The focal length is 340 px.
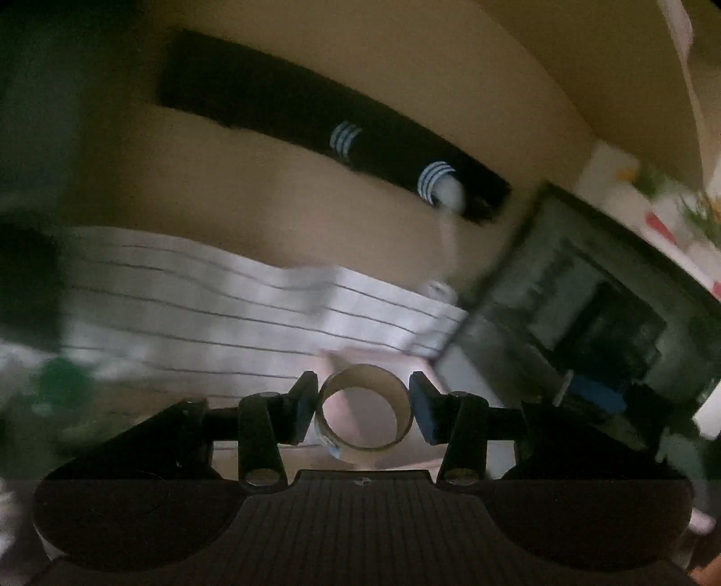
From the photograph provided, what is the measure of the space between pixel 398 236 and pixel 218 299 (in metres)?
0.263

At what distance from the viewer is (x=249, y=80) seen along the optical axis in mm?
284

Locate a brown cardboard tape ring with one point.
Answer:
(365, 413)

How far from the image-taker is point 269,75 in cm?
28.7

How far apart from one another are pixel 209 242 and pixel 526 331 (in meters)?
0.441

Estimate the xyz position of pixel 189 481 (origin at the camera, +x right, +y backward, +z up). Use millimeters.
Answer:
(-36, -54, -37)

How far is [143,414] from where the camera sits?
29.7 centimetres

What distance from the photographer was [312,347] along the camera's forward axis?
496 millimetres

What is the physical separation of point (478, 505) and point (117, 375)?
0.411 metres

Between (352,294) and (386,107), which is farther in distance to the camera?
(352,294)

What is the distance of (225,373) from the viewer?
0.405 meters

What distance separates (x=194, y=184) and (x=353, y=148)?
19.2 cm

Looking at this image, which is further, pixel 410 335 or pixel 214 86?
pixel 410 335

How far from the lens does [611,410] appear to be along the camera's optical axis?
1.034ft

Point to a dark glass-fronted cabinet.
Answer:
[586, 316]

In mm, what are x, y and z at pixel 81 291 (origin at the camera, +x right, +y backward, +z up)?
(-342, -299, 6)

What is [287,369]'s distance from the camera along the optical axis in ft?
1.527

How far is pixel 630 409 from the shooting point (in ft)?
0.967

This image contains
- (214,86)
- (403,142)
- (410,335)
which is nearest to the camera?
(214,86)

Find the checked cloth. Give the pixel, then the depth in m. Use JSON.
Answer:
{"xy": [203, 316], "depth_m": 0.397}

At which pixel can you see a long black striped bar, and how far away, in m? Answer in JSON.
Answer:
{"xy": [343, 135], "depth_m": 0.349}
